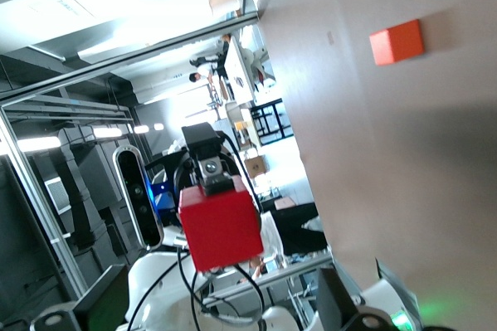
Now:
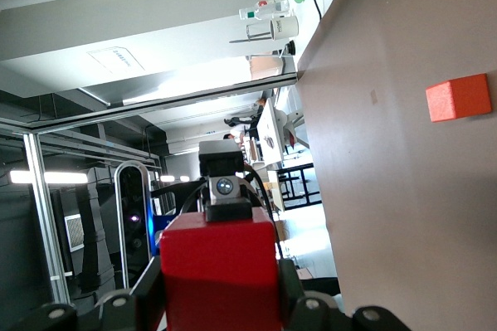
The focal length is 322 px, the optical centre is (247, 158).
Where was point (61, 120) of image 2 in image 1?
[22, 90]
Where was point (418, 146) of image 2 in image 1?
[370, 83]
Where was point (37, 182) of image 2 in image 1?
[14, 154]
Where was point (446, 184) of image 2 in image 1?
[394, 116]
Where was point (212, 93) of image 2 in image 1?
[176, 42]
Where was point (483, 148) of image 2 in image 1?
[419, 85]
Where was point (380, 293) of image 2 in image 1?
[350, 211]
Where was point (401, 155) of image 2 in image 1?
[358, 92]
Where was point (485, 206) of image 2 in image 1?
[423, 132]
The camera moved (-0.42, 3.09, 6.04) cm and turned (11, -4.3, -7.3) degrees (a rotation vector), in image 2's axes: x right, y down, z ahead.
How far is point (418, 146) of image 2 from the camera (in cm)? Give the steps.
Same point in image 1: (370, 83)
Lens distortion: small
Corrected for the turn = (370, 83) rotated by (-11, 4.3, 7.3) degrees = (400, 162)
Shift in x = 400 − 418 = -18 px
Pixels from centre = 400 − 247 = 153 px
Depth = (focal length × move right − pixels from centre × move ahead) / shift = (322 × (-0.42) − 153 × 6.04) / (-18) = (-135.24 − 924.12) / (-18) = -1059.36 / (-18) = 58.9 cm
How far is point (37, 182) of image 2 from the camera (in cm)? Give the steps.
Same point in image 1: (14, 154)
Lens distortion: small
Corrected for the turn = (14, 154) rotated by (-11, 4.3, 7.3) degrees = (46, 188)
Shift in x = 46 − 37 = 9 px, too small to triangulate
Depth by eye ≈ 143.1 cm
